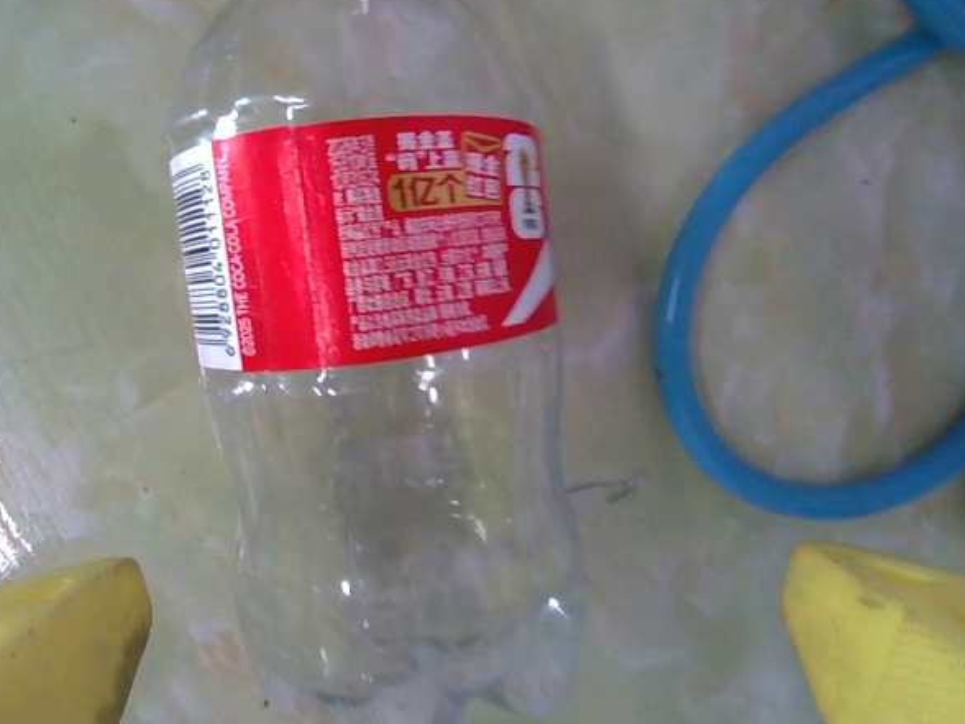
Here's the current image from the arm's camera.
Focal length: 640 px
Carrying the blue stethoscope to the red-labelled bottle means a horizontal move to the left in the frame.
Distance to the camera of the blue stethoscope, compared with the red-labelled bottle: farther.
